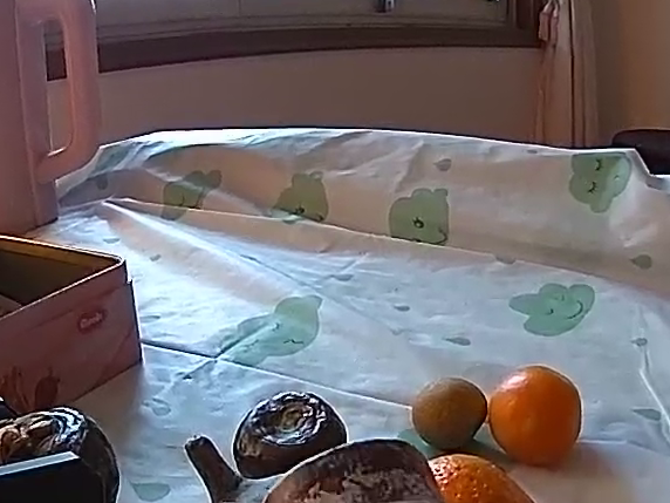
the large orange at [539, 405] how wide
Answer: Roughly 32 millimeters.
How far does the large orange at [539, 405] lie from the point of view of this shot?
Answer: Roughly 241 millimeters.
